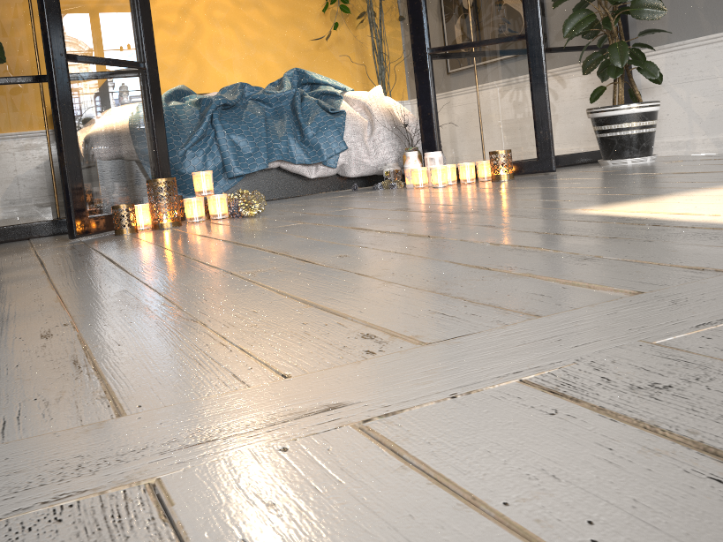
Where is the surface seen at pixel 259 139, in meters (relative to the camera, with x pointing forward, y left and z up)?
(3.90, 0.52, 0.66)

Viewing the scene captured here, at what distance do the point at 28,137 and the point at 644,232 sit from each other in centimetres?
252

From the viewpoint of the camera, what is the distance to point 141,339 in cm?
104

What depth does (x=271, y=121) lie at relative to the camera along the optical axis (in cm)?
407

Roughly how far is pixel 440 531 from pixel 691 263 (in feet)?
2.70

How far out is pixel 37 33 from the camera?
307 cm

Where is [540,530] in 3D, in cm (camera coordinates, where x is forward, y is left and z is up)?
(44, -10, -14)

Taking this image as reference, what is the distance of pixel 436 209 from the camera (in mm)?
2471

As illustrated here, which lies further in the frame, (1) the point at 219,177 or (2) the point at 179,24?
(2) the point at 179,24

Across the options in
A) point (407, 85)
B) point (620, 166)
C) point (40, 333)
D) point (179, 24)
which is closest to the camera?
point (40, 333)

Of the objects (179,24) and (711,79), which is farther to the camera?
(179,24)

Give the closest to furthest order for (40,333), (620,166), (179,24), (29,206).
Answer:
(40,333) < (29,206) < (620,166) < (179,24)

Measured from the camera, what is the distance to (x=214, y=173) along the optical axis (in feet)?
12.5

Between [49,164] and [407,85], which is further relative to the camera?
[407,85]

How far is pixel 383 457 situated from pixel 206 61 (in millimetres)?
5824

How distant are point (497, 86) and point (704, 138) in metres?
1.19

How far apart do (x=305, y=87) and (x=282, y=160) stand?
811 mm

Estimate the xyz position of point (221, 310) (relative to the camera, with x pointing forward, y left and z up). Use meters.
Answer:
(1.19, 0.21, -0.06)

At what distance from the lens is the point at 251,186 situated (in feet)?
13.2

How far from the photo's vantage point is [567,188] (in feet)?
8.97

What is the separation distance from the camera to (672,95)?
412 centimetres

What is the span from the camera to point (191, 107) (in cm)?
391

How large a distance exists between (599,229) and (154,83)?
2244mm
